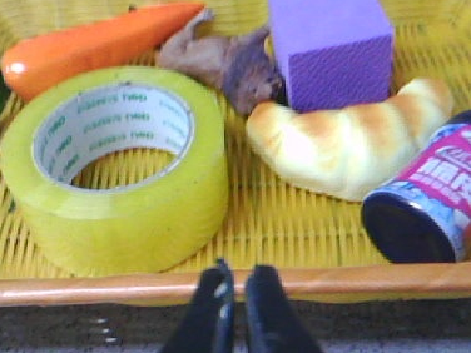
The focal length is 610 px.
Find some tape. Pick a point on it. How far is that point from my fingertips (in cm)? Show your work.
Where the fingertips would meet: at (236, 309), depth ≈ 11.7 cm
Tape: at (143, 225), depth ≈ 27.3 cm
Forward = object depth - fingertip depth = 27.3 - 11.7 = 15.6 cm
Right of the fingertips ≈ -4.0 cm
Down from the fingertips ≈ 0.5 cm
Straight-line distance = √(forward² + right² + down²) = √(15.6² + (-4.0)² + 0.5²) = 16.1 cm
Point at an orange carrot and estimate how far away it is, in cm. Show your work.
Position in the image: (36, 63)
Edge pixels: (4, 78), (201, 2)
Span in the image = √((201 - 4)² + (78 - 2)²) = 211 px
Real span ≈ 13.9 cm
Depth = focal length × real span / span in the image = 610 × 13.9 / 211 = 40.2 cm
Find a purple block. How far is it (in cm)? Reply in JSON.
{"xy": [332, 34], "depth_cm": 33.8}
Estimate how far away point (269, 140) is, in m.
0.331
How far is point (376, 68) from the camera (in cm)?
34.7
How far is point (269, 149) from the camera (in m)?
0.331
